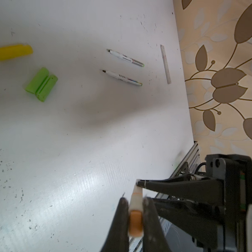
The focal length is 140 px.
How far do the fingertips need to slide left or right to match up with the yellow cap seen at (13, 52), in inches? 6.1 left
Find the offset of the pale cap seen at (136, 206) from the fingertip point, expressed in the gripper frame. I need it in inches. 0.0 right, 0.4 up, 0.3 back
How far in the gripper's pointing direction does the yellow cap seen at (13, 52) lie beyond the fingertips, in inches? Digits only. 5.5
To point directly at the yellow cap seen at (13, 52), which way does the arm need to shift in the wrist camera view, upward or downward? up
